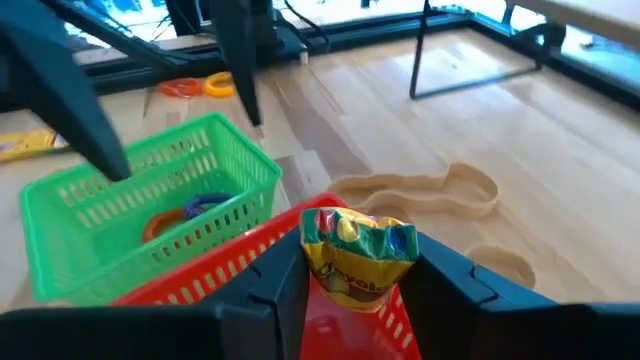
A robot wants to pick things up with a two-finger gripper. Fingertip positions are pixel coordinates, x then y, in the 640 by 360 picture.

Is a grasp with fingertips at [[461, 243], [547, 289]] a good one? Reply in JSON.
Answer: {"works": true}

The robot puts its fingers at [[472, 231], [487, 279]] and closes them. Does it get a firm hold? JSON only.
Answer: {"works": true}

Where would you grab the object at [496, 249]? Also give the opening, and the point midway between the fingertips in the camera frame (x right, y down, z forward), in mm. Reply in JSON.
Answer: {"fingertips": [[498, 273], [510, 245]], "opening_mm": 29, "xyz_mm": [129, 58, 234]}

